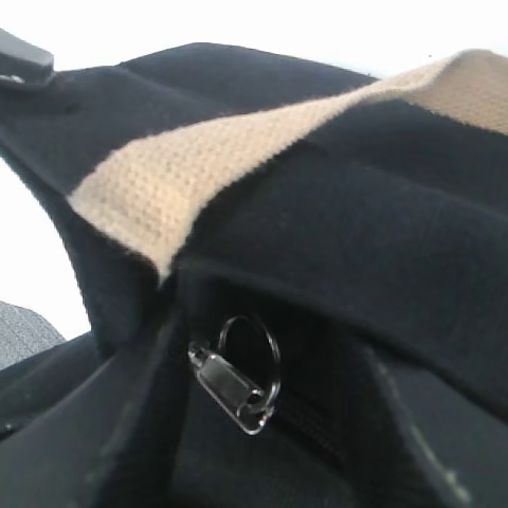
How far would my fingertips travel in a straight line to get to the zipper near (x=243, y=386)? 13 millimetres.
